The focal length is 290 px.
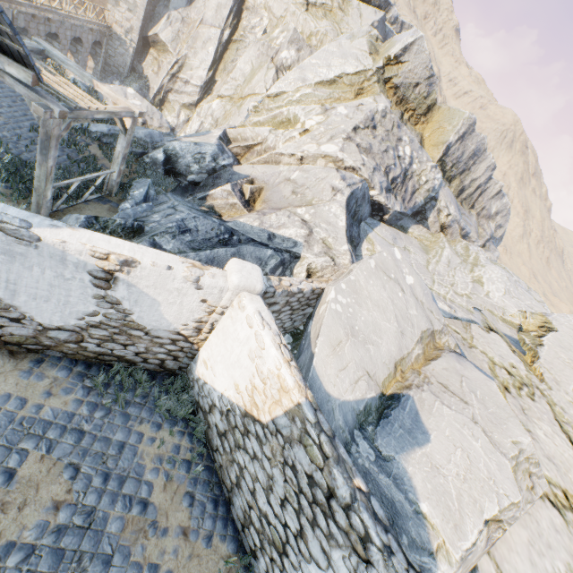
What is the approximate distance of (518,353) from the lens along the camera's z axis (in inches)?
371

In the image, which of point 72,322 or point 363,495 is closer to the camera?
point 363,495

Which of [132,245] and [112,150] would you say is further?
[112,150]

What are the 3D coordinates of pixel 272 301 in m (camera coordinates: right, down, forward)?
(-0.30, 0.32, 6.18)

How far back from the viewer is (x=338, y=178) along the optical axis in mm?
10680

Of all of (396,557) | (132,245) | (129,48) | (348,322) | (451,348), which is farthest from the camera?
(129,48)

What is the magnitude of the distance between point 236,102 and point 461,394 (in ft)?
82.1

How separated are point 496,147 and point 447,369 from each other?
6892 cm

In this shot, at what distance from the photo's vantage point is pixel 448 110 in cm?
2061

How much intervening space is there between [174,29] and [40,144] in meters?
29.7

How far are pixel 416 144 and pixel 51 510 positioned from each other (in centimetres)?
1960

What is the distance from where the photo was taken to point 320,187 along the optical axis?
1077cm

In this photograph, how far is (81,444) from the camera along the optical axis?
492cm

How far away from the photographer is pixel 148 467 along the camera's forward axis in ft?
17.1

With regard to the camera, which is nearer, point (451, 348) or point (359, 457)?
point (359, 457)

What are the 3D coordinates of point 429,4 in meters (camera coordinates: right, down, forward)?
(36.26, -71.73, 72.75)

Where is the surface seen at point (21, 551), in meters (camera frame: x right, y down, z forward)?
(-3.54, 3.53, 3.82)

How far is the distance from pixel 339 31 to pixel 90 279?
29778mm

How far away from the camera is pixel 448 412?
5.39 m

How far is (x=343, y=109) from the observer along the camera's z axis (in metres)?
13.9

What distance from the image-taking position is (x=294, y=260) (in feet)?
28.9

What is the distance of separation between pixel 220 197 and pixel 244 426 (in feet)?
27.3

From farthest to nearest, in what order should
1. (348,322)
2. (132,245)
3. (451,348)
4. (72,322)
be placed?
(451,348) → (348,322) → (72,322) → (132,245)
